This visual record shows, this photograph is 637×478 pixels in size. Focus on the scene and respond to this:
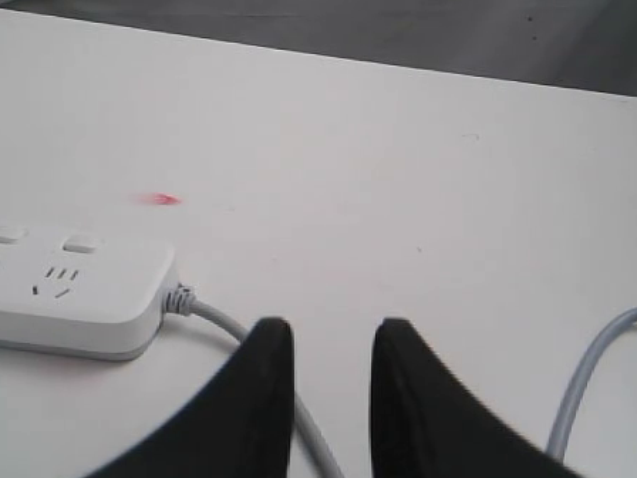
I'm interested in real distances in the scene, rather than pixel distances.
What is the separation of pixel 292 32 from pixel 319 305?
3.073 feet

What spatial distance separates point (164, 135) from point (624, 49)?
0.916 metres

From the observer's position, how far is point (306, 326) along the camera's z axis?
38.5cm

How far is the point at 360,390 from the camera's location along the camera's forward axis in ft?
1.148

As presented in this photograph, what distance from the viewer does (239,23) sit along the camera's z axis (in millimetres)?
1247

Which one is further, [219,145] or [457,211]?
[219,145]

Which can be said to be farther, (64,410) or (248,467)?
(64,410)

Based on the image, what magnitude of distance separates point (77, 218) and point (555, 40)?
3.180ft

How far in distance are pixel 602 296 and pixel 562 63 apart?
0.886 m

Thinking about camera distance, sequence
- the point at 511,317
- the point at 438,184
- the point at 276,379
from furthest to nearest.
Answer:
the point at 438,184 > the point at 511,317 > the point at 276,379

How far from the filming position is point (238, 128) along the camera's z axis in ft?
1.849

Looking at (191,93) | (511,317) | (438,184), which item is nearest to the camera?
(511,317)

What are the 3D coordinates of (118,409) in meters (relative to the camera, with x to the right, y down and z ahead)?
(-0.093, 0.079, 0.333)

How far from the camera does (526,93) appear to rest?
2.138 feet

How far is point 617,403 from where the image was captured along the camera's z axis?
35.4cm

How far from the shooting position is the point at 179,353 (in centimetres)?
36.3

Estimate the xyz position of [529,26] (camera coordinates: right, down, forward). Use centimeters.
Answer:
(35.7, -35.9, 117.3)

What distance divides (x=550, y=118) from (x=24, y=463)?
489mm

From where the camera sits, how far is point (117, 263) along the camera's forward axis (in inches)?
14.61

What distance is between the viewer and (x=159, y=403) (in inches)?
13.29

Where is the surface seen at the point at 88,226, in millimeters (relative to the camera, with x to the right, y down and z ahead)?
(-145, -8, 446)

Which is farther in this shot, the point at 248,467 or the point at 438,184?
the point at 438,184

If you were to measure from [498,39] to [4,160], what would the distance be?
91.7cm
